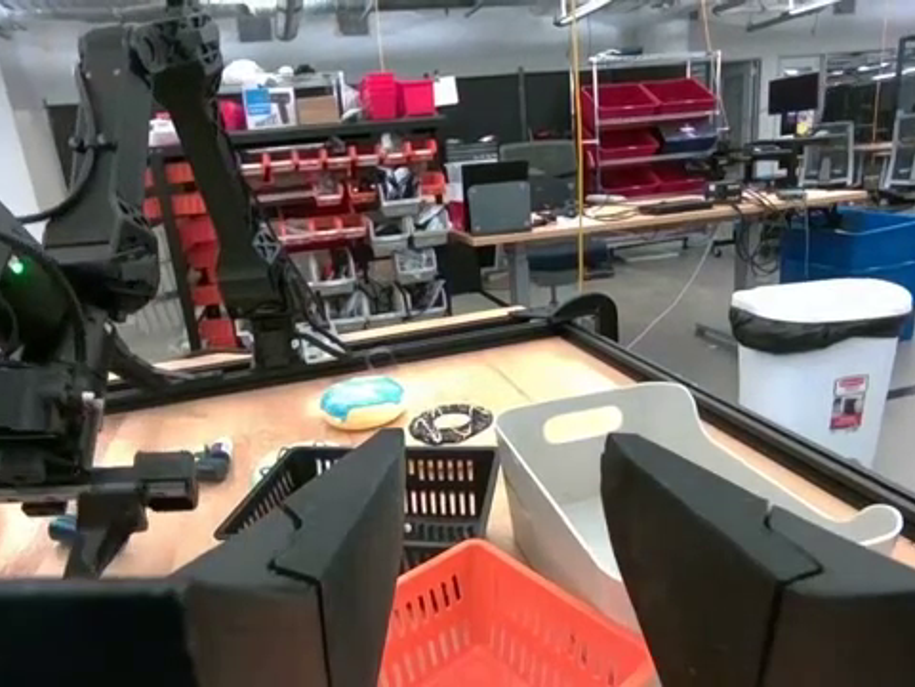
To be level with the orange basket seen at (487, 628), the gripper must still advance 13.5 centimeters.
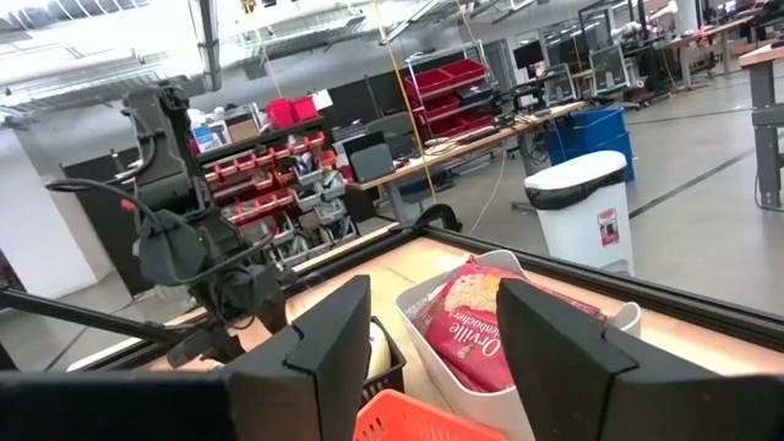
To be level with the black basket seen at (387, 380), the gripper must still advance 16.8 centimeters.
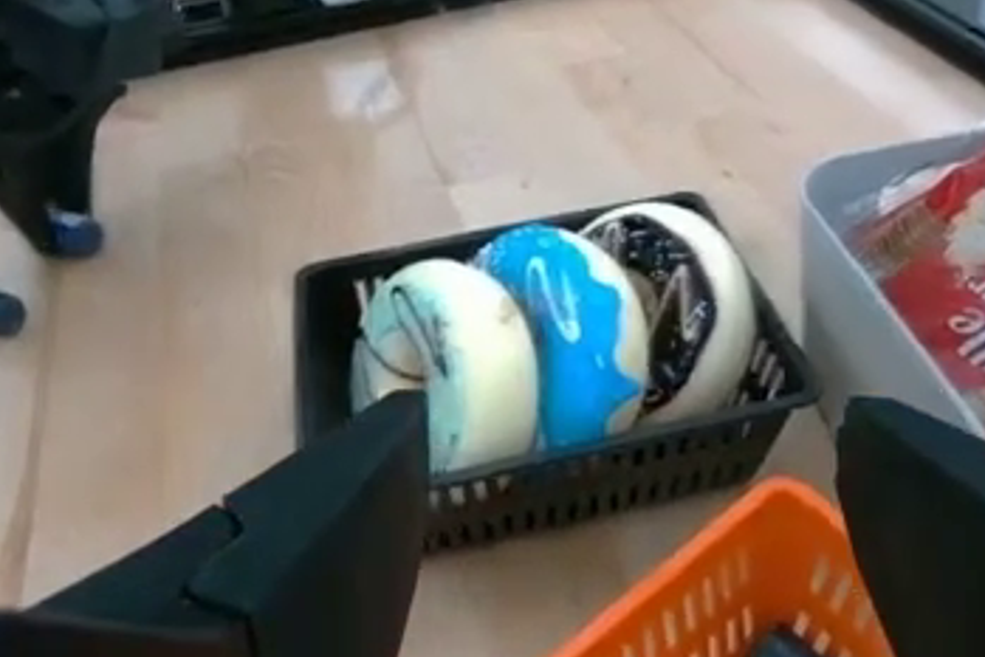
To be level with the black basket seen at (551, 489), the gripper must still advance 13.2 centimeters.
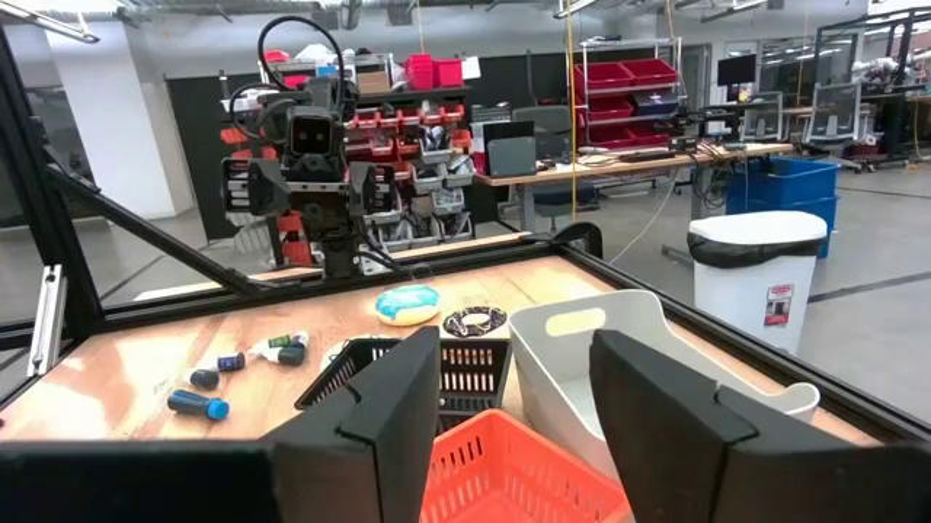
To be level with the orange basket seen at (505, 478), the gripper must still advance 13.4 centimeters.
